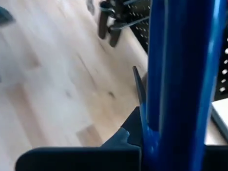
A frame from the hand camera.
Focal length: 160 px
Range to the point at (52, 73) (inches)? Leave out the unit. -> 15.2
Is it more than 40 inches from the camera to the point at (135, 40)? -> no
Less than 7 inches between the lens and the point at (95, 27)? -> no
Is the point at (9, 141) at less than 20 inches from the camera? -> yes
